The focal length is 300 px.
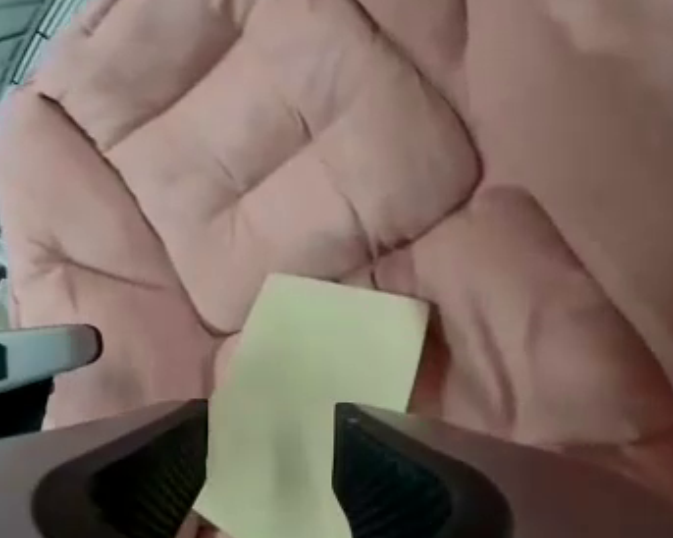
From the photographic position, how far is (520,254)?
20.9cm

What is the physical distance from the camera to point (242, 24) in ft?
0.803

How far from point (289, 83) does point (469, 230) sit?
21.5 cm

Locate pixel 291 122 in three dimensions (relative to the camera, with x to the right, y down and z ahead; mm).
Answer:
(-42, -149, 280)

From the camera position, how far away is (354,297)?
0.254m

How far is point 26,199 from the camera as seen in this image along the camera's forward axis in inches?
9.07

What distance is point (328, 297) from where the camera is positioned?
261 millimetres

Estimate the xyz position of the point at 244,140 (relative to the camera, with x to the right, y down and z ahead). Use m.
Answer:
(-0.095, -0.139, 0.290)

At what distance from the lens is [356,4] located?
8.66 inches

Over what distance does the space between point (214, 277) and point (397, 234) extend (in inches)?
8.10

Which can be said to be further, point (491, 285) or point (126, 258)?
point (126, 258)

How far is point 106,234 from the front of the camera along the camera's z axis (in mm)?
280

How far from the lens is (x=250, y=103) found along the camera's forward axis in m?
0.275

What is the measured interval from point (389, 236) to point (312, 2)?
0.779ft

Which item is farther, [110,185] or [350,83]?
[110,185]

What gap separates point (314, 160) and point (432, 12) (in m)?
0.168

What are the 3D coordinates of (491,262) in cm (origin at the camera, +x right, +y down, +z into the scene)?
(12.0, -0.5, 22.5)

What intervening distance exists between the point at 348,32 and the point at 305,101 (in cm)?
7.6

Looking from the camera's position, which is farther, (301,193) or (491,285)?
(301,193)

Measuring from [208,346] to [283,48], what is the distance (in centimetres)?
33.2

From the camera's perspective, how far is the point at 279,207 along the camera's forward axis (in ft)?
1.012
